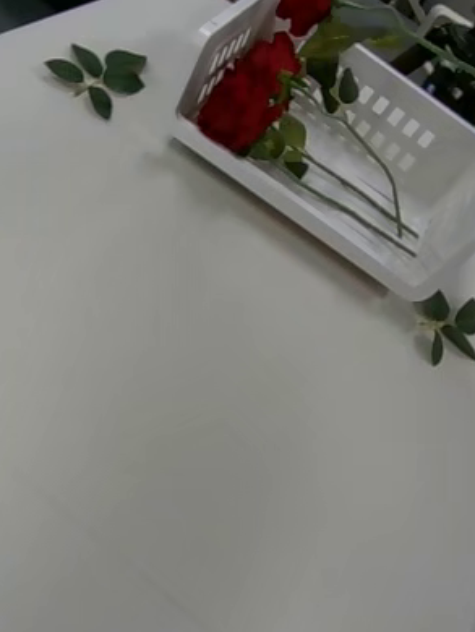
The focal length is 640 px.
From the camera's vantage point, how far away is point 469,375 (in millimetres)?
735

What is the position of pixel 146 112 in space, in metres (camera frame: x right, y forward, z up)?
(-0.106, 0.742, 0.235)

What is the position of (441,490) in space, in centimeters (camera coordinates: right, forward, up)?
(19.3, 60.8, -16.6)

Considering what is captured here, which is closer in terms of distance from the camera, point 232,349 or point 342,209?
point 232,349

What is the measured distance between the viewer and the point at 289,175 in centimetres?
77.2

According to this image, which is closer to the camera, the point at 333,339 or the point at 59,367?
the point at 59,367

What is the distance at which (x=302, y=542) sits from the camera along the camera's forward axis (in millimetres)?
502

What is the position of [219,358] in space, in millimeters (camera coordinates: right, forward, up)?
(-16, 574, -39)

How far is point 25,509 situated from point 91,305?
19.0 centimetres

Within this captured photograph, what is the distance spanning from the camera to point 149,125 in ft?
2.398

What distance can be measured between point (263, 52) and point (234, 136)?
17.6cm

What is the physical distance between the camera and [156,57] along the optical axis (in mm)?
822

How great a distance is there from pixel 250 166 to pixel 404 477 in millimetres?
356

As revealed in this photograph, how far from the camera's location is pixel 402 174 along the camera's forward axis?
899mm

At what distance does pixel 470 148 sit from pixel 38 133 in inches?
21.58

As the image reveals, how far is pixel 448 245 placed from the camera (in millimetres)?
722

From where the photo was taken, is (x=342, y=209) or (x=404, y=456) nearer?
(x=404, y=456)

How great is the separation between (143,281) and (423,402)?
0.316m

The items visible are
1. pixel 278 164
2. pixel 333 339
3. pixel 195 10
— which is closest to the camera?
pixel 333 339

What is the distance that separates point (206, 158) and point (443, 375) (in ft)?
1.155

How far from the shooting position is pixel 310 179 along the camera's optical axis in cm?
79.4

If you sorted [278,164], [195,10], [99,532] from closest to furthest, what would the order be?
1. [99,532]
2. [278,164]
3. [195,10]

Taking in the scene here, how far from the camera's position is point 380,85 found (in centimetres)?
85.1
